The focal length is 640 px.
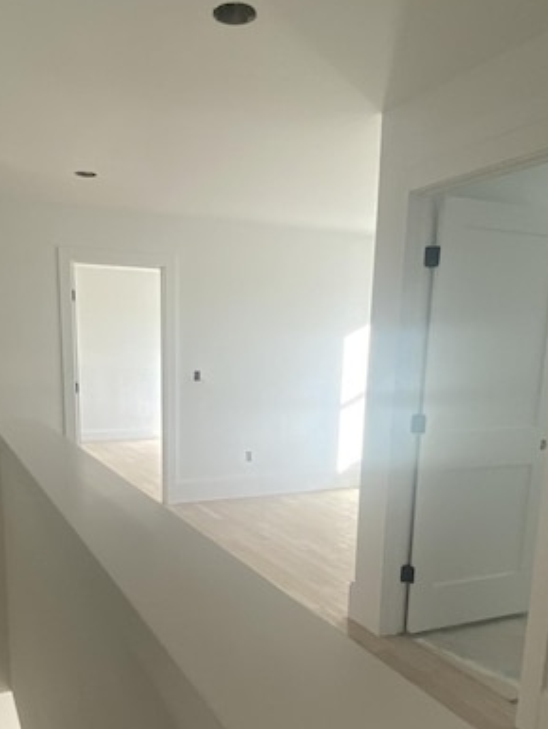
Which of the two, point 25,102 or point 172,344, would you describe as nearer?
point 25,102

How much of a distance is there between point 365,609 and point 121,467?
4067 mm

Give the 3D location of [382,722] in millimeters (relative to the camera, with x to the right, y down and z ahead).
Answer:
(110, 367, 605)

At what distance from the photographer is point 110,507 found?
1.46m

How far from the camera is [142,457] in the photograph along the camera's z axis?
7.22 m

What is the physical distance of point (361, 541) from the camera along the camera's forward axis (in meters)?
3.17

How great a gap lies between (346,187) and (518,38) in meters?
1.99

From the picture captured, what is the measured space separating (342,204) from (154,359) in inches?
183

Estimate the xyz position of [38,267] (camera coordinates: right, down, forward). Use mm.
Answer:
(-1747, -659, 4790)

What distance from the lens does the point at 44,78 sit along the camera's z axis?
2.67m

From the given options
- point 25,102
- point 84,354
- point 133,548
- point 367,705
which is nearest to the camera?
point 367,705

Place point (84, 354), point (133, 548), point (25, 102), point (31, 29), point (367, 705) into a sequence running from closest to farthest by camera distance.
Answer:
point (367, 705) < point (133, 548) < point (31, 29) < point (25, 102) < point (84, 354)

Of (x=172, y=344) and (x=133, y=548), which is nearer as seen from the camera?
(x=133, y=548)

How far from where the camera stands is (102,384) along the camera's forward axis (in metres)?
8.51

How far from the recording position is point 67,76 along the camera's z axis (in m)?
2.65

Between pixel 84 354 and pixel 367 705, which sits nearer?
pixel 367 705

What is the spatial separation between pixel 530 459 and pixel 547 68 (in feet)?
5.56

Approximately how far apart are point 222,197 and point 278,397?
187 cm

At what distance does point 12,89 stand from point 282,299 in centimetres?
328

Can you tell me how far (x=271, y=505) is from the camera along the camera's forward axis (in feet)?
17.7

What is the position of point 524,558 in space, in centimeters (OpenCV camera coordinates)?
(129, 103, 330)

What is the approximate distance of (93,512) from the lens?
140 centimetres

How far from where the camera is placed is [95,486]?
167 centimetres
